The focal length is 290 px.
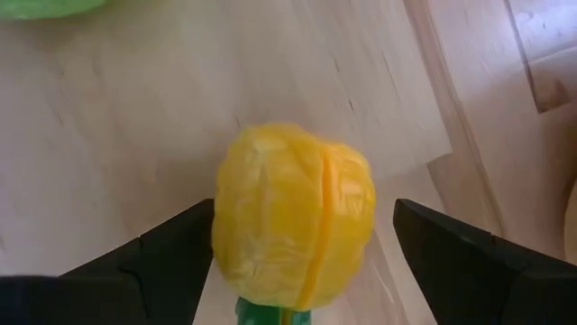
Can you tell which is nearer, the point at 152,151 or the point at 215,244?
the point at 215,244

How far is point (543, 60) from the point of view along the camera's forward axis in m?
0.13

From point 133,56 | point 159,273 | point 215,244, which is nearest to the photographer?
point 159,273

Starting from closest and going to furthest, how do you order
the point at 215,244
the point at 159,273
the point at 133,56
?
the point at 159,273
the point at 215,244
the point at 133,56

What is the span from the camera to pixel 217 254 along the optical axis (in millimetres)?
86

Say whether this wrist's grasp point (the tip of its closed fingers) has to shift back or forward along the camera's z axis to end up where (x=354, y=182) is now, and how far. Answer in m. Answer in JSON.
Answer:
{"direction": "back", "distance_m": 0.026}

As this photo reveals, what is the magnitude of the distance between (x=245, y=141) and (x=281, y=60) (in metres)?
0.05

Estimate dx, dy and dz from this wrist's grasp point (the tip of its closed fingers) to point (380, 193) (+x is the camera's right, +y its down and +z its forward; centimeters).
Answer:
(2.8, -0.5, 1.2)

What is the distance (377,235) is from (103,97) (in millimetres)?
120

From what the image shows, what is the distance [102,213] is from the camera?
0.11m

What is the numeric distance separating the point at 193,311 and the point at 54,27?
107 mm

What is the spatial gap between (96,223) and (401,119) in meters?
0.13

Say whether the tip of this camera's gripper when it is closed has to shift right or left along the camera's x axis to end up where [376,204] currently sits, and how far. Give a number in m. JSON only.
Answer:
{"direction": "right", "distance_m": 0.026}

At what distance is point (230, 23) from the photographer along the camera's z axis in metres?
0.11

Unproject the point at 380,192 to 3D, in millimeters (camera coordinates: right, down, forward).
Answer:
(38, 13, 122)

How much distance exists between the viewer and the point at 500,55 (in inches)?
4.86

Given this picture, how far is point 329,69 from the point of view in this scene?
0.12 metres

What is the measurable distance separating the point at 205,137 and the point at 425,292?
92 millimetres

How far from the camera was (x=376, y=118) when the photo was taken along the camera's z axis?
0.12 meters

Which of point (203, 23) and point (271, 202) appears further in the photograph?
point (203, 23)

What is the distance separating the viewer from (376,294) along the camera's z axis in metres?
0.12

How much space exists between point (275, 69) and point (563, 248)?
0.15 m

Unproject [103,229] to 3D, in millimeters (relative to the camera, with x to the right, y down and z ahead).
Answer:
(-70, 26, 110)

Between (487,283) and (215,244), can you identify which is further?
(215,244)

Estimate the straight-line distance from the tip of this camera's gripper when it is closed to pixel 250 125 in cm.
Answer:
4.1

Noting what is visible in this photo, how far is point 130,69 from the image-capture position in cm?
10.8

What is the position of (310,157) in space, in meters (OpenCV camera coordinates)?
(0.006, -0.001, 0.080)
